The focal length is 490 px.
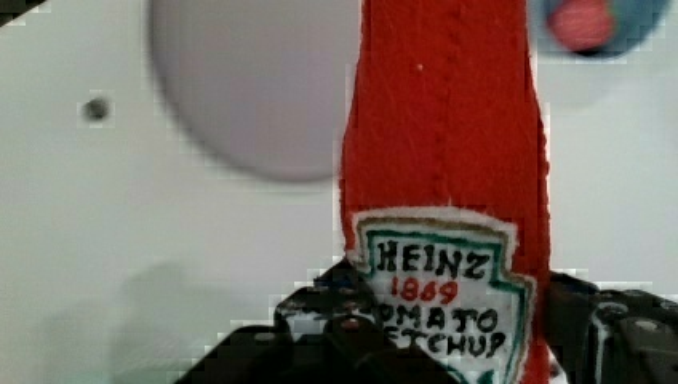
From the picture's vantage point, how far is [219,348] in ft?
0.33

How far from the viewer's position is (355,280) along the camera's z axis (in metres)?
0.14

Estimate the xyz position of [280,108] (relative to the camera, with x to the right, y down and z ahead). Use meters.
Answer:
(-0.055, -0.065, 0.408)

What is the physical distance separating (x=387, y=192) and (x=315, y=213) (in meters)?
0.28

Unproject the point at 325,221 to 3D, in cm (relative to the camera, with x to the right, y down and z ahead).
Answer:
(-1.8, 2.9, 41.2)

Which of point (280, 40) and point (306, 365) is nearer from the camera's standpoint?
point (306, 365)

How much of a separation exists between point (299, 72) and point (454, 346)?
31.0cm

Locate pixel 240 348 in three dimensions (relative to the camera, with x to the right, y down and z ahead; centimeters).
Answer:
(-2.1, 3.3, 10.0)

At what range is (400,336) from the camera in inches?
5.36

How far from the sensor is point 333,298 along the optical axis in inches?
4.92

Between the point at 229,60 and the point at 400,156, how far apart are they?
1.002 ft

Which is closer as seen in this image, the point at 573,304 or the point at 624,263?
the point at 573,304

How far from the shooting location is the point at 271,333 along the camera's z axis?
10.4 centimetres

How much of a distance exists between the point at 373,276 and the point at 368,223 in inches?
0.58

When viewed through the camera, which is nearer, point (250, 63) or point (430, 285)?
point (430, 285)

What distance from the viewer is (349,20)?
1.330 feet

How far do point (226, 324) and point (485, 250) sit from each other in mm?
311

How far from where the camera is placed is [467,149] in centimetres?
13.7

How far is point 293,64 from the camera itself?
406 mm

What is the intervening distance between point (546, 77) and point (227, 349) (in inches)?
16.21

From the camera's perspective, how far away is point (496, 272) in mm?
136
